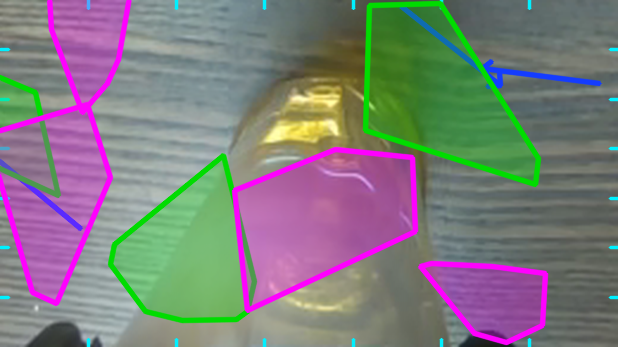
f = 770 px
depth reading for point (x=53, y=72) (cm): 18.6
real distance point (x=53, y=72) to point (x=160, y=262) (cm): 5.5
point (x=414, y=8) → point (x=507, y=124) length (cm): 3.5
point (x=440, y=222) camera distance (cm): 19.0
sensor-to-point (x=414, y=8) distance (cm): 17.4
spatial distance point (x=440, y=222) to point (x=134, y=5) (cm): 9.0
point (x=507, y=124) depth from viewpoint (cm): 18.1
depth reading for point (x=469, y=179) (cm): 18.6
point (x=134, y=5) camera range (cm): 17.9
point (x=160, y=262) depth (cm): 20.0
